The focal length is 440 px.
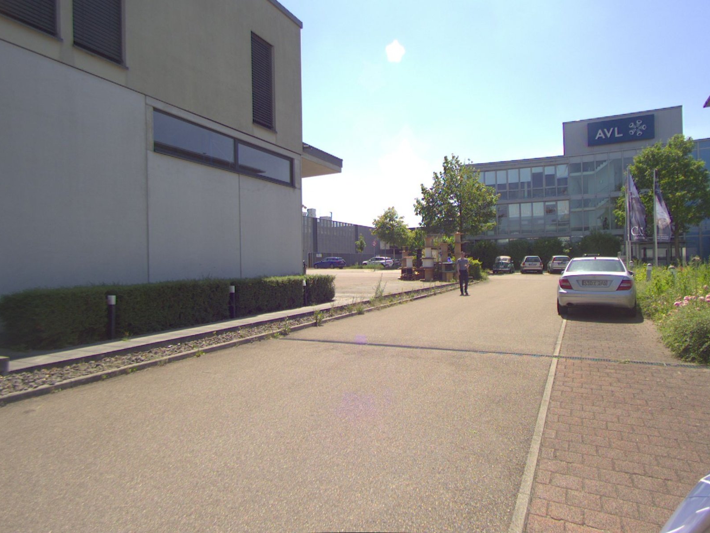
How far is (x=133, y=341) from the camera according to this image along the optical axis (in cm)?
718

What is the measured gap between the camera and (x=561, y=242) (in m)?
41.3

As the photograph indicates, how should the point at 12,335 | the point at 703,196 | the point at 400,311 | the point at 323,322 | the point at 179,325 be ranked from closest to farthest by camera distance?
1. the point at 12,335
2. the point at 179,325
3. the point at 323,322
4. the point at 400,311
5. the point at 703,196

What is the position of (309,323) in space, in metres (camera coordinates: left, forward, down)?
(1.05, 10.19, 1.26)

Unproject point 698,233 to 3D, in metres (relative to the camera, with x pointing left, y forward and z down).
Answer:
(-31.49, 39.88, -2.94)

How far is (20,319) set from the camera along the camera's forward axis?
676cm

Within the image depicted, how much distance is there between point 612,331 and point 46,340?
31.9 feet

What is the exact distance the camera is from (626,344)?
279 inches

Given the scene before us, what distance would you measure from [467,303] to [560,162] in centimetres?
3716

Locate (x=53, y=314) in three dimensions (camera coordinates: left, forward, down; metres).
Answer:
(4.59, 6.77, 0.71)

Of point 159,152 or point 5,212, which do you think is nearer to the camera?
point 5,212

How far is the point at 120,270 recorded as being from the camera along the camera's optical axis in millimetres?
9082

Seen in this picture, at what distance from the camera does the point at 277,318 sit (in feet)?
32.8

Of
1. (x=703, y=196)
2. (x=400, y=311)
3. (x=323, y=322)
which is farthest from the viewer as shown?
(x=703, y=196)

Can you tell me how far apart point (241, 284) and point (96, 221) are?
3202mm

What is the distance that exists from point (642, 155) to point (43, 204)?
40613 millimetres

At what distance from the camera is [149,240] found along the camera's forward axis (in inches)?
381

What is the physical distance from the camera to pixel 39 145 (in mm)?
7771

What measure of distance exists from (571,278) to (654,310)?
6.52 ft

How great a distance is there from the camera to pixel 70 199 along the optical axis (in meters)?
8.23

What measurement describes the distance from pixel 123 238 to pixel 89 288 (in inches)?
80.8

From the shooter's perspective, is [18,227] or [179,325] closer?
[18,227]
